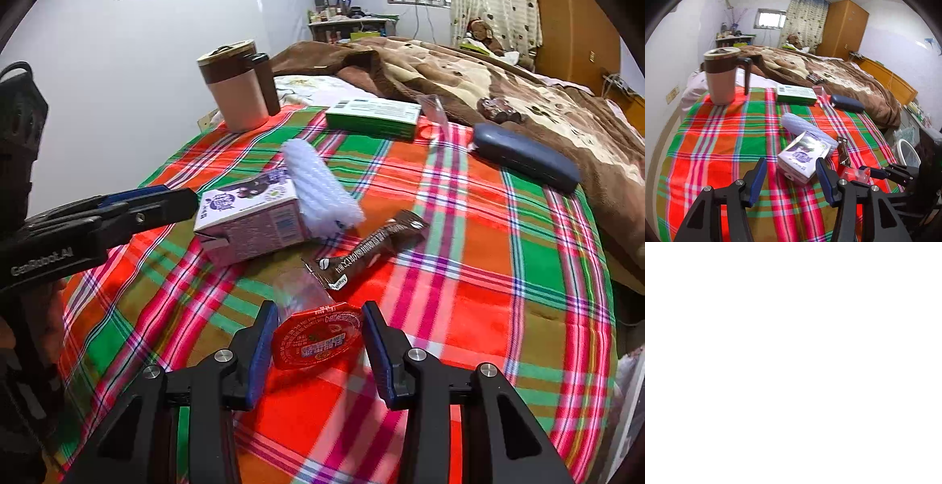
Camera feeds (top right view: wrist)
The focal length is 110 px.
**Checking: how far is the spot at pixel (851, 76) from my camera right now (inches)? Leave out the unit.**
44.6

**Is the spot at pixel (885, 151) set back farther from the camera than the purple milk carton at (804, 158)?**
yes

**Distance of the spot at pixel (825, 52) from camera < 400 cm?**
yes

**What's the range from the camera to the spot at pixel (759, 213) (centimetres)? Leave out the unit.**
11.3

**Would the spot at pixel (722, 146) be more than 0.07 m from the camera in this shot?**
yes

